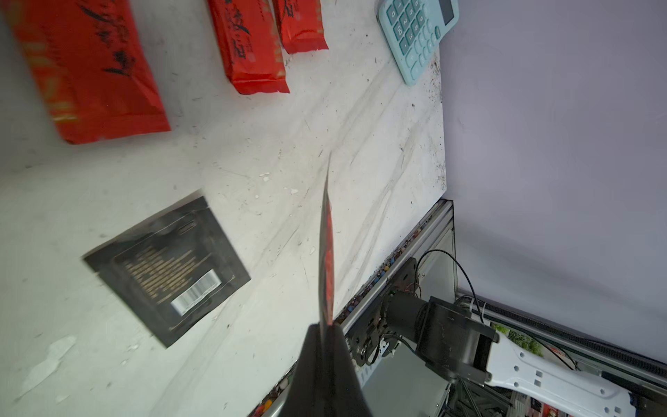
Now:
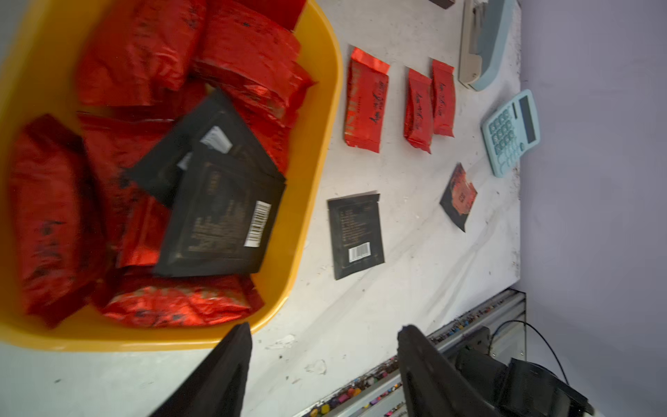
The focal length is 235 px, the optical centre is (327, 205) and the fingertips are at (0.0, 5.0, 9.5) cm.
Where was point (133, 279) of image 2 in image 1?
out of view
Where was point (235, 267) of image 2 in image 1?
out of view
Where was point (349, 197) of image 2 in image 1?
[137, 227]
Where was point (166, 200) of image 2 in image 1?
out of view
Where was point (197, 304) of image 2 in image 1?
out of view
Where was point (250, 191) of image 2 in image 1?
out of view
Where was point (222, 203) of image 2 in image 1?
out of view
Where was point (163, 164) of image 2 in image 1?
out of view
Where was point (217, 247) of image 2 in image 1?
out of view
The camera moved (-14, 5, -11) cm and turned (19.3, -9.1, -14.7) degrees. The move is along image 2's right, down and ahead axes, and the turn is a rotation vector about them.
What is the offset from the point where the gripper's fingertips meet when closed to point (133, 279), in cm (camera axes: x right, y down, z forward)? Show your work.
In image 1: out of view, so can't triangulate
Depth by eye ~ 14.3 cm
Right of the camera ~ -11.8 cm
Down from the camera ~ 4.2 cm
From the fingertips = (right, down, depth) - fingertips = (-11.8, 4.2, 14.3) - (0.0, 5.0, 9.5) = (-11.8, -0.8, 4.8) cm
Between the fingers? no
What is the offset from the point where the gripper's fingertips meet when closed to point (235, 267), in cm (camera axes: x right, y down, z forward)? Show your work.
In image 1: out of view, so can't triangulate
Depth by eye ~ 17.8 cm
Right of the camera ~ -7.0 cm
Down from the camera ~ 4.4 cm
From the fingertips = (right, down, depth) - fingertips = (-7.0, 4.4, 17.8) - (0.0, 5.0, 9.5) = (-7.0, -0.6, 8.3) cm
Between the fingers? no
